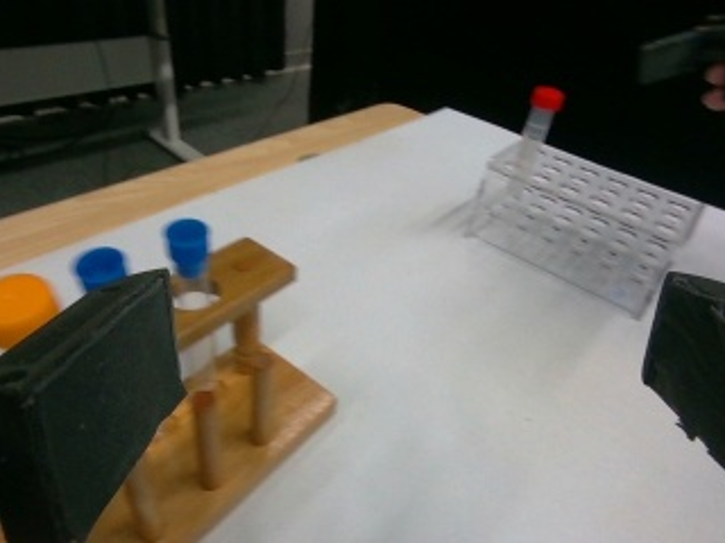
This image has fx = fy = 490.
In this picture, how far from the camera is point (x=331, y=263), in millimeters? That's 378 millimeters.
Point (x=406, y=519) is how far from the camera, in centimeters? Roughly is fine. Roughly 23 centimeters from the viewpoint.
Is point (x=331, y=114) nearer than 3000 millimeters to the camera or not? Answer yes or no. yes
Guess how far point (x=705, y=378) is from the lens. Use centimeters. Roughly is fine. Roughly 7 centimeters.
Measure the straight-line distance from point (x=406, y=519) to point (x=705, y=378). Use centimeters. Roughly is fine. I'd say 18 centimeters.
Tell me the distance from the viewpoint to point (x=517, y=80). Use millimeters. About 1102 millimeters from the camera.
